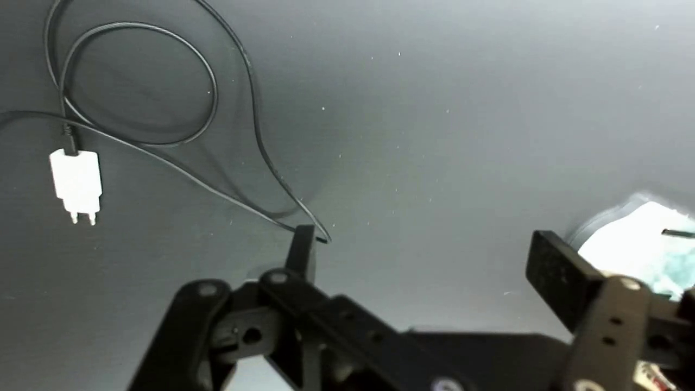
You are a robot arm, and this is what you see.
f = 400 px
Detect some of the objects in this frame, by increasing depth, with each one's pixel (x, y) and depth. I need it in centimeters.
1. black cable: [71, 116]; 41.0 cm
2. white power adapter: [77, 180]; 43.0 cm
3. clear plastic bag: [627, 238]; 57.8 cm

